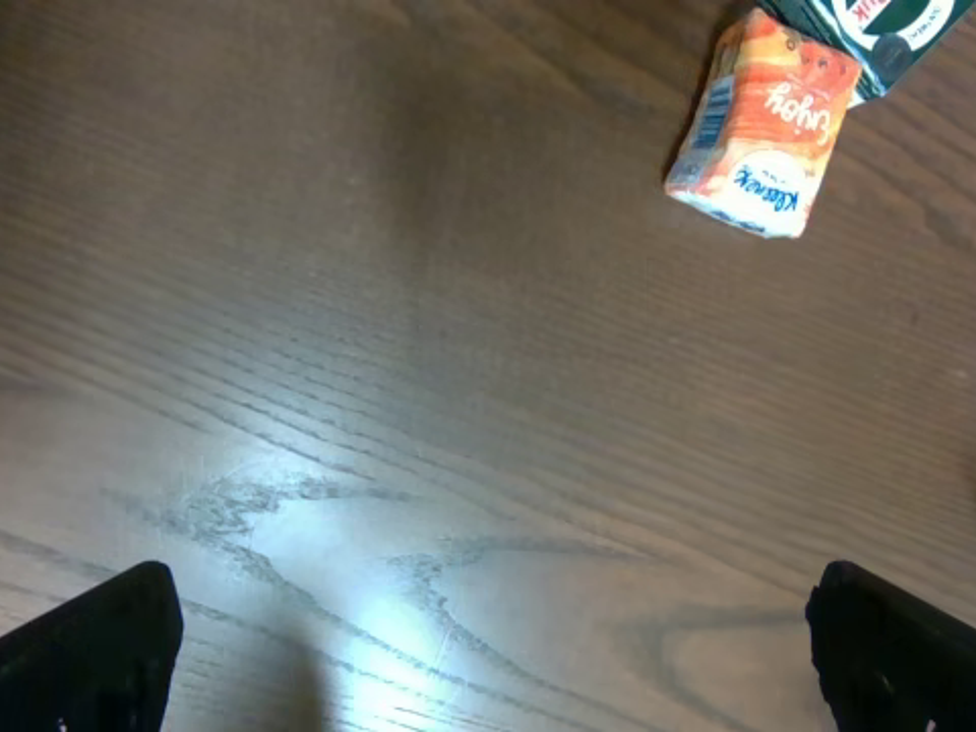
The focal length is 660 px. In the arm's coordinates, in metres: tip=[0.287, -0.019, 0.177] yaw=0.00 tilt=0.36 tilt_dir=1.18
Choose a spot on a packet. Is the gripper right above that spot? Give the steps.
Packet: at (775, 100)
Going straight down, the gripper lands at: (421, 395)
Gap right in the image ≈ 0.132 m
Gap up in the image ≈ 0.117 m
Image right, in the arm's axes = (cos(yaw), sin(yaw)) = (cos(0.00), sin(0.00)) = (1.000, 0.000)
Image up, in the arm's axes = (-sin(yaw), cos(yaw)) = (0.000, 1.000)
Move = gap right × image right + gap up × image up = 0.132 × (1.000, 0.000) + 0.117 × (0.000, 1.000) = (0.132, 0.117) m
Target = tip + move = (0.287, -0.019) + (0.132, 0.117) = (0.419, 0.098) m
Length of the move = √(0.132² + 0.117²) = 0.176 m
Lined up (within 0.02 m)? 0.176 ≥ 0.02, so no
